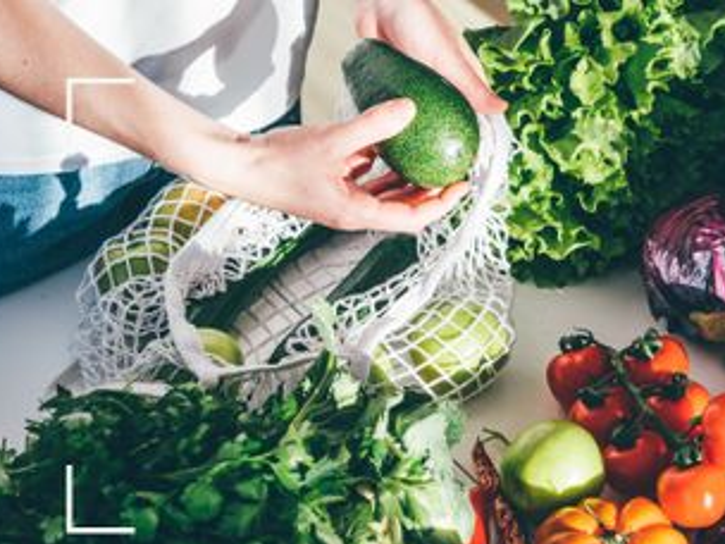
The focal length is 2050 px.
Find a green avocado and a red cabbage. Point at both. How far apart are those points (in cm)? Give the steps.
Green avocado: pixel (432, 120), depth ≈ 143.3 cm
Red cabbage: pixel (709, 270), depth ≈ 154.9 cm
Gap in the image plane ≈ 22.8 cm
Depth gap = 154.9 − 143.3 = 11.6 cm
Distance = √(gap in the image plane² + depth gap²) = √(22.8² + 11.6²) = 25.6 cm
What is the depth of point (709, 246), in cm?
154.7
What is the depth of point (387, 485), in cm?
131.9
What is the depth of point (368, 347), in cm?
144.3
